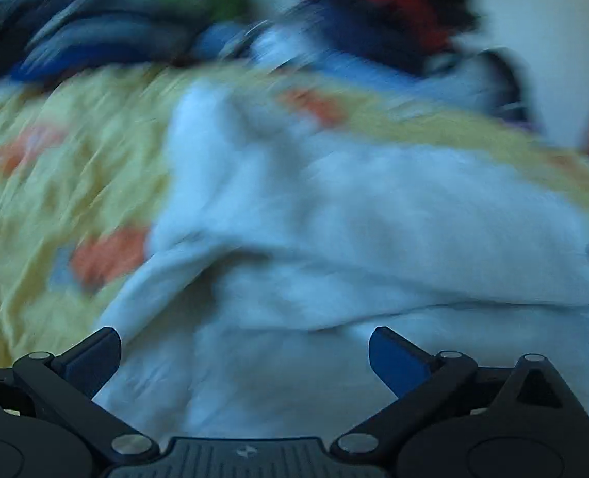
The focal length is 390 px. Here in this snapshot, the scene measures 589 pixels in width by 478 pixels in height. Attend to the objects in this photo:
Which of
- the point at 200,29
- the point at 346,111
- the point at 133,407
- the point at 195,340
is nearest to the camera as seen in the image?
the point at 133,407

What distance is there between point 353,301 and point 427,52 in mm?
1578

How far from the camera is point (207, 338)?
19.3cm

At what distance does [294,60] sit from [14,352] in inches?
28.22

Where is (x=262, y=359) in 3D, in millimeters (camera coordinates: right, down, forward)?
(-16, 62, 191)

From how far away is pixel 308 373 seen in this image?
0.628ft

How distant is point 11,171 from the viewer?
28.8 cm

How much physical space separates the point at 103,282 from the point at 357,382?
16.7cm

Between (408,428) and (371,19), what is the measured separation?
1.56 metres

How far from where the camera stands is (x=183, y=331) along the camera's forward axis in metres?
0.19

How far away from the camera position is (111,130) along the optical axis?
0.36 meters

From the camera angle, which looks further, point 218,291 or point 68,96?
point 68,96

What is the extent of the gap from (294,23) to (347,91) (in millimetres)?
1085

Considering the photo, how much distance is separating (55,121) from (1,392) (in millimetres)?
375

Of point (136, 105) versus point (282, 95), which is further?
point (282, 95)

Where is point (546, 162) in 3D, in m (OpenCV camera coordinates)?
(0.501, -0.147, 0.635)

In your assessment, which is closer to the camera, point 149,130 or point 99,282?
point 99,282

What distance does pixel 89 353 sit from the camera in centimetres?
9.7

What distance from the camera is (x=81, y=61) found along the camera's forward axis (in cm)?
48.0

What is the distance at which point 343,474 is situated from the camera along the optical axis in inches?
2.16

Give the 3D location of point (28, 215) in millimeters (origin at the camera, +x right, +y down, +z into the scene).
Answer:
(-207, -19, 252)

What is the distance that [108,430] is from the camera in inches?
2.39

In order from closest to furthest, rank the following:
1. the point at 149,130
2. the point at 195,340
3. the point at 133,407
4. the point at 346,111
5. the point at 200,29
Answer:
the point at 133,407, the point at 195,340, the point at 149,130, the point at 346,111, the point at 200,29
